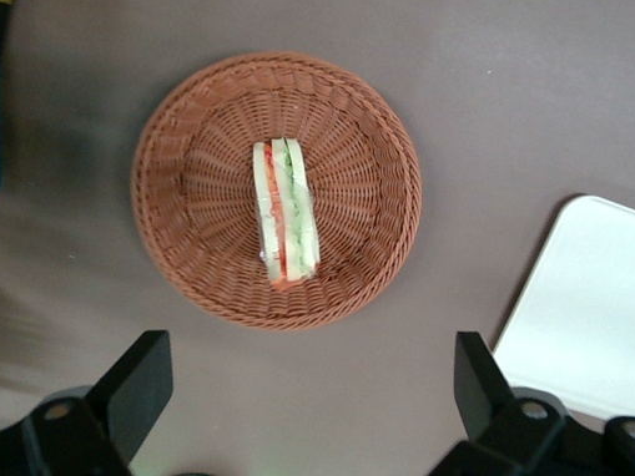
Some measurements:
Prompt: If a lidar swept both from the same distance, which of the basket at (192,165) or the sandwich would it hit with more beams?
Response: the basket

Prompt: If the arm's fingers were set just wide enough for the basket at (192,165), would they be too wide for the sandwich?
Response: yes

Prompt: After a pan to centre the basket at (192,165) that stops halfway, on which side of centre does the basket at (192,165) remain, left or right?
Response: left

